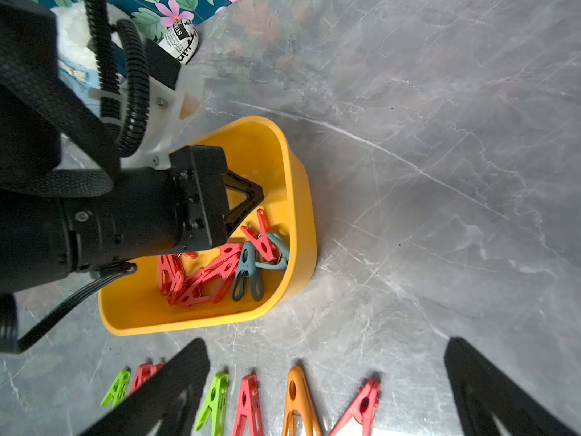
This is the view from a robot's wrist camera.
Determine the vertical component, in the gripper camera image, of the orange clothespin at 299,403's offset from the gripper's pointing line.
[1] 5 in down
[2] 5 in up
1
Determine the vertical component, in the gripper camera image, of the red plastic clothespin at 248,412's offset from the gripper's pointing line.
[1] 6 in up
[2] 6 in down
2
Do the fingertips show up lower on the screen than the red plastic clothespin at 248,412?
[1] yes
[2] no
2
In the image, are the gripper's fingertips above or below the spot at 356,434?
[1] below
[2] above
2
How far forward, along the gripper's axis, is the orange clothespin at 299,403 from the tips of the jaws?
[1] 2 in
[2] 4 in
1
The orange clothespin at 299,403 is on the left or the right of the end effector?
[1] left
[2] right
1
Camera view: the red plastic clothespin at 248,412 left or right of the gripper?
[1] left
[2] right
1
